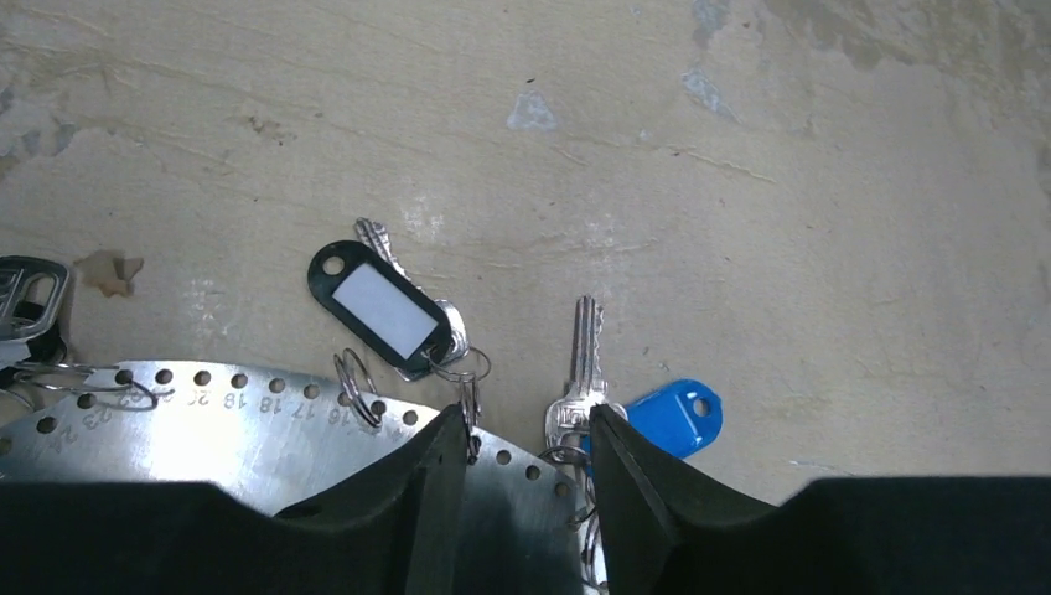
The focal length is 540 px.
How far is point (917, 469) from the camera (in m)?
0.185
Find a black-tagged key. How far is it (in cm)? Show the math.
Location: (395, 319)
Edge pixels: (318, 253), (442, 358)
Span in pixels = √((442 − 318)² + (358 − 253)²) = 162 px
Real span ≈ 4.8 cm
Distance from the camera = focal length × real span / span in pixels = 540 × 4.8 / 162 = 16.0 cm
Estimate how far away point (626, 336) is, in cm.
17.5
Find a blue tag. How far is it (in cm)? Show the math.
Location: (677, 415)
Edge pixels: (662, 387), (696, 451)
Span in pixels = √((696 − 662)² + (451 − 387)²) = 72 px
Real span ≈ 2.1 cm
Distance from the camera = focal length × real span / span in pixels = 540 × 2.1 / 72 = 15.8 cm
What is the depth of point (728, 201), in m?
0.196
